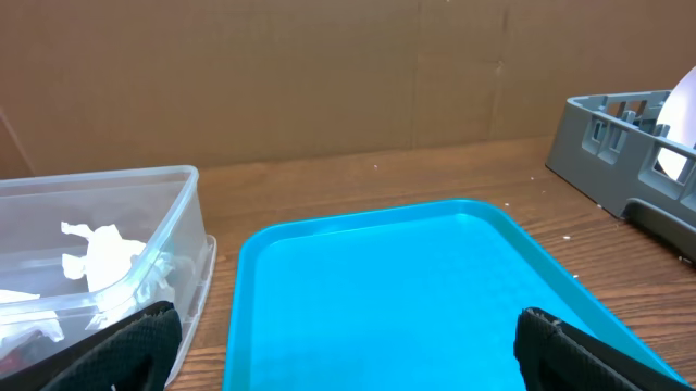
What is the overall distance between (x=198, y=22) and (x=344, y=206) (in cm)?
33.7

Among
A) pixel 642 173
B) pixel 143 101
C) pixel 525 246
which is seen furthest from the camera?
pixel 143 101

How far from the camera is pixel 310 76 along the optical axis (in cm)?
55.5

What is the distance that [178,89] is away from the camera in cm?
54.4

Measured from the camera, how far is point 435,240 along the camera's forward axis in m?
0.395

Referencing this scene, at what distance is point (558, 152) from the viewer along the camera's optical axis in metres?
0.515

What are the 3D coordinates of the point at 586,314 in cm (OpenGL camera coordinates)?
(19.7, -9.8, -29.1)

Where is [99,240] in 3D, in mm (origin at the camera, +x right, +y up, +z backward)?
(-237, -41, -331)

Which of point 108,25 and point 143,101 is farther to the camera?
point 143,101

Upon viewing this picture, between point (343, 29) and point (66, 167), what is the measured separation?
0.508m

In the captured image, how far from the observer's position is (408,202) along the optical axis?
47.2 centimetres

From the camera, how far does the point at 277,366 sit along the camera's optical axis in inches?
10.50

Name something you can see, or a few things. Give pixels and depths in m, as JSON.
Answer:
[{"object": "brown cardboard wall", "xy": [326, 76], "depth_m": 0.558}]

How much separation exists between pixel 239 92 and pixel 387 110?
0.242m

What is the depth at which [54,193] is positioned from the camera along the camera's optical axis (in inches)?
13.74

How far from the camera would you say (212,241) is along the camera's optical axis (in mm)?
399

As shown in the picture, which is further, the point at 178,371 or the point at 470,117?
the point at 470,117

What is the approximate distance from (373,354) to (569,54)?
1.978 feet
